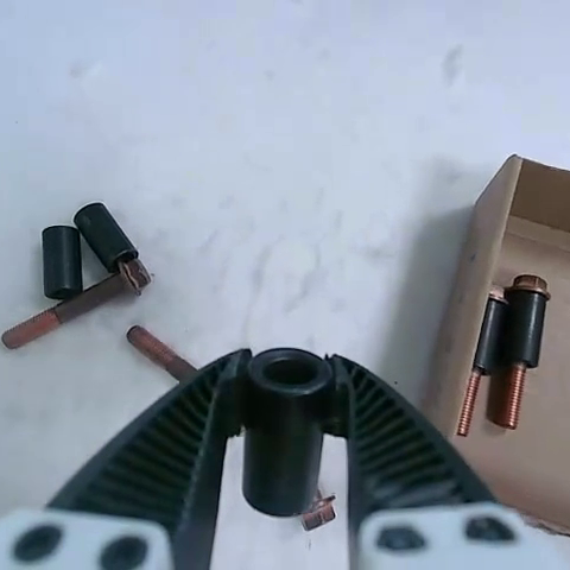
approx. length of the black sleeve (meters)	0.041
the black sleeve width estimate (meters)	0.018
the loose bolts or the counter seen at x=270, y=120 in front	loose bolts
